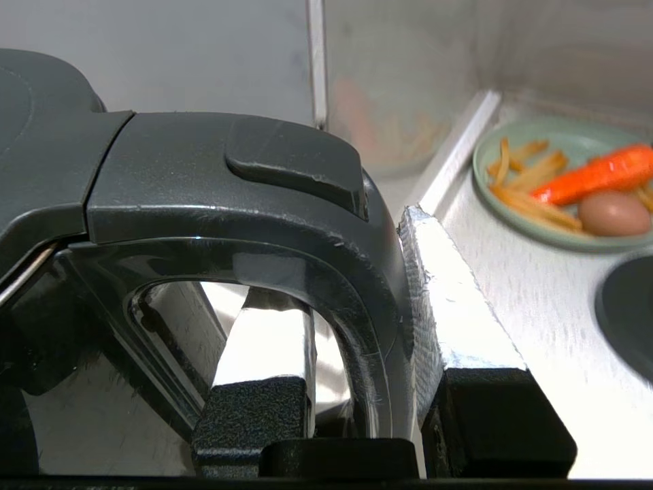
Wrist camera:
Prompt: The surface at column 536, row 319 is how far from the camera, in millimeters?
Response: 367

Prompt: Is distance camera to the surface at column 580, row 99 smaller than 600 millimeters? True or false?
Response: true

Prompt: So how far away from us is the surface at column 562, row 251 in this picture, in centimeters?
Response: 41.6

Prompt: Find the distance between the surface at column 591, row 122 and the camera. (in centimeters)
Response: 49.7

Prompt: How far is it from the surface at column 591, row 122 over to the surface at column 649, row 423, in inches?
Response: 13.0

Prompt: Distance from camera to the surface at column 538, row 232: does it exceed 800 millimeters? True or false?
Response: false

